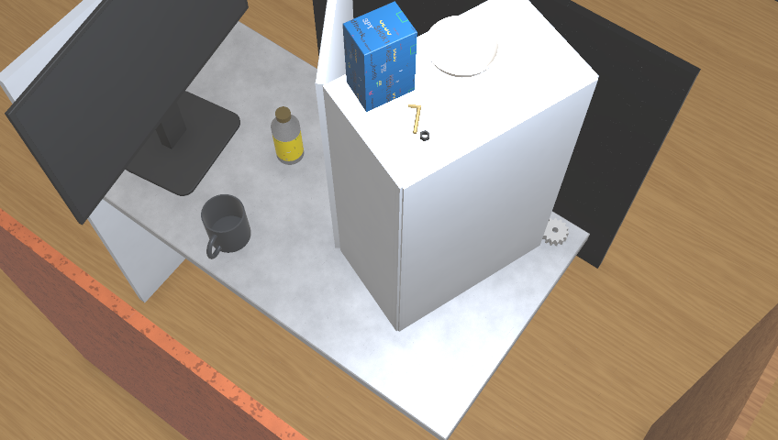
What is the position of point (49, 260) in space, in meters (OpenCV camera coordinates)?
(-0.482, 0.058, 1.261)

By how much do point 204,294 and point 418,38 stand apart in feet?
4.545

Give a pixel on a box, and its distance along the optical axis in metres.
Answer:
(380, 56), 1.140 metres

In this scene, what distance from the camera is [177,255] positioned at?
8.100ft

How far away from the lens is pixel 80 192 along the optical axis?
1566 millimetres

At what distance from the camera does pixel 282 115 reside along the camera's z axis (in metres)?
1.707

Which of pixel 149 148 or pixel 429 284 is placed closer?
pixel 429 284

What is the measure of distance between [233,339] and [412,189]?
4.428 feet

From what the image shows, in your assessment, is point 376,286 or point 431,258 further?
point 376,286

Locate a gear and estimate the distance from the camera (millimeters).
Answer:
(559,234), 1734 millimeters

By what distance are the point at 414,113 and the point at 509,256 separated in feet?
1.758

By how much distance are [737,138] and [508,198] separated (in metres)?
1.557

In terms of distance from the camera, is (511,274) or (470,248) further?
(511,274)

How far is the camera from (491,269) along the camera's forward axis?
5.515 ft

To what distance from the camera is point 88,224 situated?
2.572m

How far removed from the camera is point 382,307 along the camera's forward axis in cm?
166.4

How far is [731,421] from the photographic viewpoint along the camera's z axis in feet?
4.246

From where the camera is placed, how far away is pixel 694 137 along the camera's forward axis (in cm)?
271.2

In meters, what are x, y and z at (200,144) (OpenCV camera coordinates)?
(-0.390, -0.156, 1.837)
